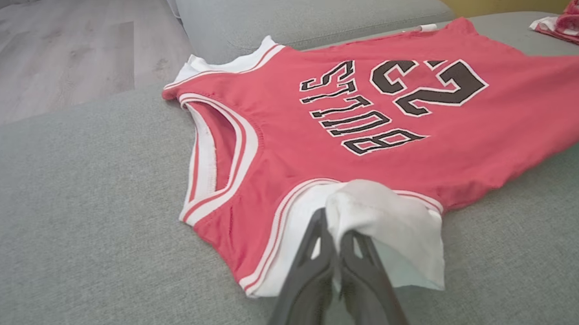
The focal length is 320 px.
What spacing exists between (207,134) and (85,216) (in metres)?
0.11

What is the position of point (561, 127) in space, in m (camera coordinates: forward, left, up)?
(0.215, -0.208, 0.029)

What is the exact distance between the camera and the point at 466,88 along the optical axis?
0.913 ft

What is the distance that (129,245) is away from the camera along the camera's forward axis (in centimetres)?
21.7

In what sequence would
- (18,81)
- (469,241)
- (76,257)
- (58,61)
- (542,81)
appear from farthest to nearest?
1. (58,61)
2. (18,81)
3. (542,81)
4. (76,257)
5. (469,241)

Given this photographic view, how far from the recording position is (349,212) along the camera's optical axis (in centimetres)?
9.3

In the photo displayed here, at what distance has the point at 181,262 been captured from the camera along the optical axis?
0.20m

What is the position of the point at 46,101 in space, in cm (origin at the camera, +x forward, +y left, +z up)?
(134.3, 92.8, 23.0)

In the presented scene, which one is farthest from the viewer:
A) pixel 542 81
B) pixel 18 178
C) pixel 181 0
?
pixel 181 0

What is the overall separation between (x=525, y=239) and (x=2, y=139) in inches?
19.69

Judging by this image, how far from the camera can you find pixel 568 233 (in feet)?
0.61

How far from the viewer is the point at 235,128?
0.929 feet

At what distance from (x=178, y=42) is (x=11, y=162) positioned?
1.54 metres

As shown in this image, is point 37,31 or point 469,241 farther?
point 37,31

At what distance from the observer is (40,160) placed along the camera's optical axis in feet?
1.03

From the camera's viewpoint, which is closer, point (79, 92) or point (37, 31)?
point (79, 92)

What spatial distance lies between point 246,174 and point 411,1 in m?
0.68

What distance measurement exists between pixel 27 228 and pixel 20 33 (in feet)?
8.54

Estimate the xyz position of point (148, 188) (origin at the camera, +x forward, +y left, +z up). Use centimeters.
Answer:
(25.6, 10.7, -2.1)

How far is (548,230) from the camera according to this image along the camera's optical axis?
0.19 m

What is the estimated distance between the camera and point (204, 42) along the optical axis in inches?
32.57

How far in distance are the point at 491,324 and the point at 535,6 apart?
0.85 metres
